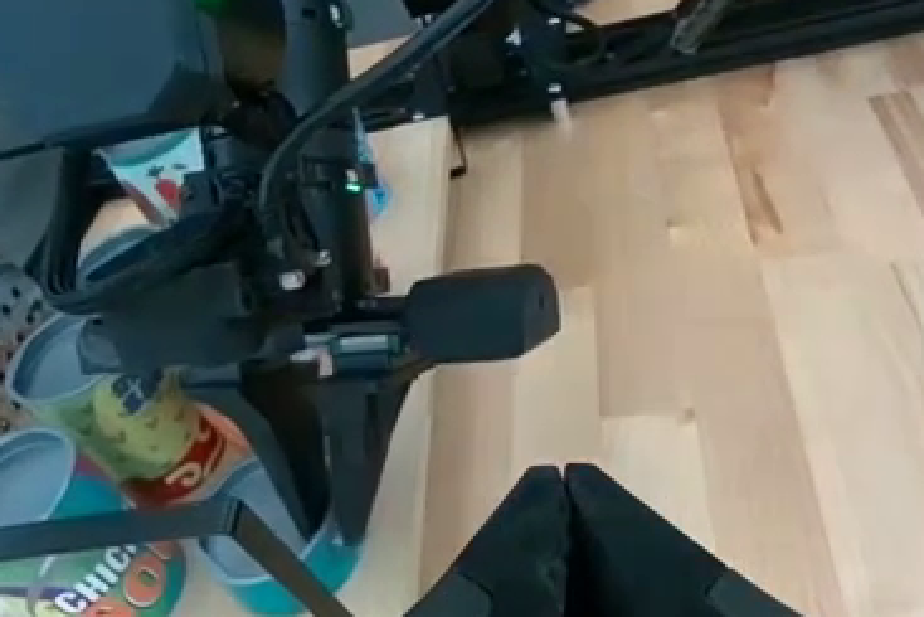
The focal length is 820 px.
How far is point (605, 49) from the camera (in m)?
0.620
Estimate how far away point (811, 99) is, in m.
0.554
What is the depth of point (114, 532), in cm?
21.3
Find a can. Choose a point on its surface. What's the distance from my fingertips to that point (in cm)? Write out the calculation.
Where the fingertips would meet: at (556, 496), depth ≈ 11.0 cm
Can: at (129, 416), depth ≈ 36.0 cm
Ahead = object depth − fingertip depth = 36.0 − 11.0 = 25.0 cm
Right of the fingertips ≈ -16.5 cm
Down from the fingertips ≈ 0.9 cm
Total distance = √(ahead² + right² + down²) = √(25.0² + (-16.5)² + 0.9²) = 30.0 cm
